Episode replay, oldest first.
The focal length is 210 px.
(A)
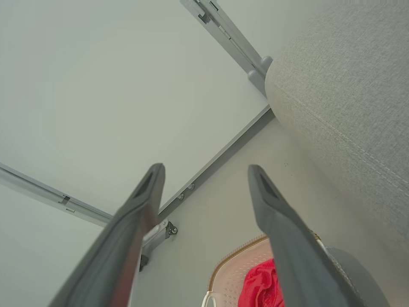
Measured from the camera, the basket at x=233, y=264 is 510 millimeters away.
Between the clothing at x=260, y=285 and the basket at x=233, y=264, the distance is 76 millimeters.
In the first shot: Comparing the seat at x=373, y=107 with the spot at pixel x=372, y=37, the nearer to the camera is the seat at x=373, y=107.
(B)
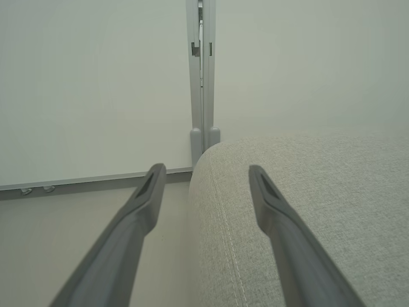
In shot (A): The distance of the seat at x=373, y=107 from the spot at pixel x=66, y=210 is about 1074 millimeters.
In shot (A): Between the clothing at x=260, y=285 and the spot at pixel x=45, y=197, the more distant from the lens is the spot at pixel x=45, y=197.
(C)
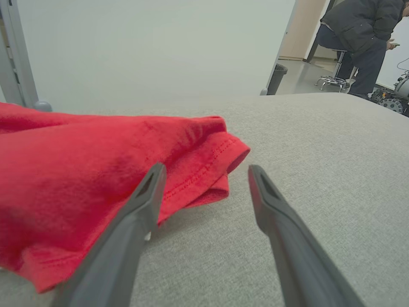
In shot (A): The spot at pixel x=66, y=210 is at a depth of 888 millimeters.
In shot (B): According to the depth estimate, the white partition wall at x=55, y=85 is 593 millimeters from the camera.
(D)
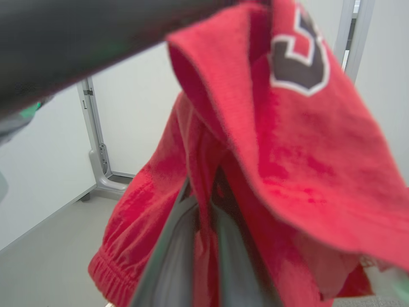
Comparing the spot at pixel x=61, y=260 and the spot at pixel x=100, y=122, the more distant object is the spot at pixel x=100, y=122.
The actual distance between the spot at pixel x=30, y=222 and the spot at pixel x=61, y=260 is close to 170 millimeters.
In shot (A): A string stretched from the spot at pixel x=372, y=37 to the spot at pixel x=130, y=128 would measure 794 millimeters.
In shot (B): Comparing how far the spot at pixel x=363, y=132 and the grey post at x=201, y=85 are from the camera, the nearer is the spot at pixel x=363, y=132.
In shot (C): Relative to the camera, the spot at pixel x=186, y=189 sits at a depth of 165 millimeters.
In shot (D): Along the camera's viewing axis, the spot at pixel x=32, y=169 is 683 millimeters out.
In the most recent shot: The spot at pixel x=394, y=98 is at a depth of 660 millimeters.
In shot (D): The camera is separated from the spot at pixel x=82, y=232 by 816 millimeters.
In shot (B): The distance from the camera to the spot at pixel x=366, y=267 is 166 millimeters.
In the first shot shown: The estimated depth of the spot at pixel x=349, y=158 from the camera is 245 millimeters.
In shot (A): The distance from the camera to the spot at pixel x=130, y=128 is 856 millimeters.
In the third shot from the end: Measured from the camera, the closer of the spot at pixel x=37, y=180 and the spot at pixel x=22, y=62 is the spot at pixel x=22, y=62.
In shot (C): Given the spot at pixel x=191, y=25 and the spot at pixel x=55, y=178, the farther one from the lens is the spot at pixel x=191, y=25.
